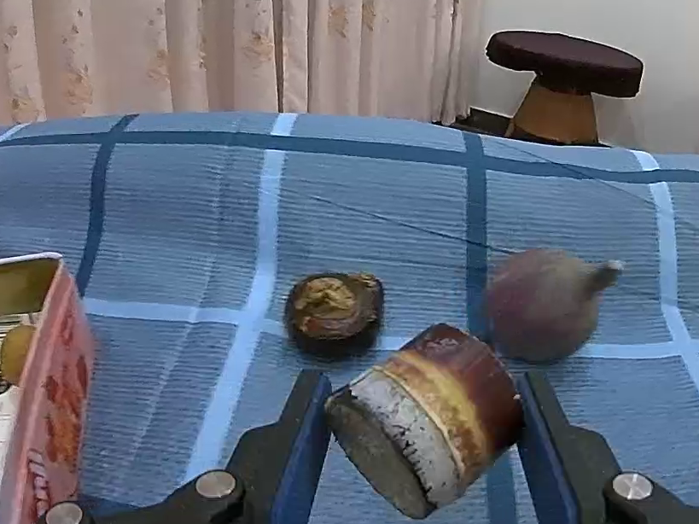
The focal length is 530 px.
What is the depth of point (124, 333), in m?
0.21
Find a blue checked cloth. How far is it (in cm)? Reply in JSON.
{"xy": [380, 209], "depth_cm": 26.0}
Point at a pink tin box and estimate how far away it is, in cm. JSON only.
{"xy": [51, 405], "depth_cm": 14.4}
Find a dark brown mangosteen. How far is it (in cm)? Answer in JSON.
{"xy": [334, 313], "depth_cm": 21.2}
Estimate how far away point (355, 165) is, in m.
0.27
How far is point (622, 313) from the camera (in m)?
0.25
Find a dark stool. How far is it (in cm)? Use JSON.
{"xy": [563, 81], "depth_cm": 183.5}
